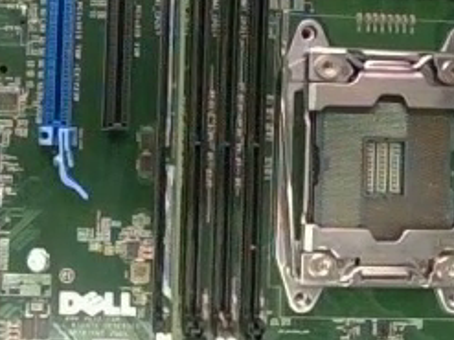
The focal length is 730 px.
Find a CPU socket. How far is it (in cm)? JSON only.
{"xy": [386, 203], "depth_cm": 25.7}
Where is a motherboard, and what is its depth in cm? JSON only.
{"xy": [149, 65], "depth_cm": 25.6}
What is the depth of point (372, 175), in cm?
25.7
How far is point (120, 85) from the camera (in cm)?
25.3
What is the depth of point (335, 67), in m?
0.254
